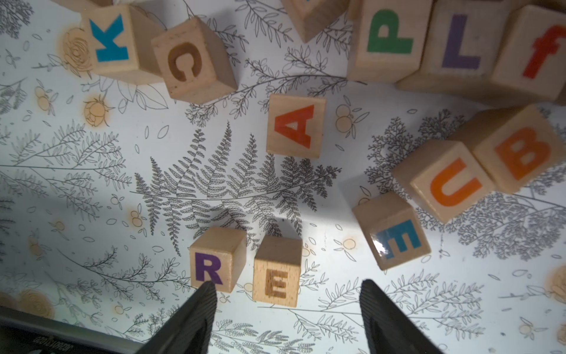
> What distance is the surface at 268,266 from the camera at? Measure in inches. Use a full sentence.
From the viewpoint of this photo, the surface at 268,266 is 4.9 in away.
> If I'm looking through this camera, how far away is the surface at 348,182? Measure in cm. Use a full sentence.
The surface at 348,182 lies at roughly 13.6 cm from the camera.
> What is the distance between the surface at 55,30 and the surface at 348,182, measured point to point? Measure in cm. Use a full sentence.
distance from the surface at 55,30 to the surface at 348,182 is roughly 22.9 cm
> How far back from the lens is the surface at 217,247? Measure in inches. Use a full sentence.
The surface at 217,247 has a depth from the camera of 5.1 in.
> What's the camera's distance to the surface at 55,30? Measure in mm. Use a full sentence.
The distance between the lens and the surface at 55,30 is 140 mm.
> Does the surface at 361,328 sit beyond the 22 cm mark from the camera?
no
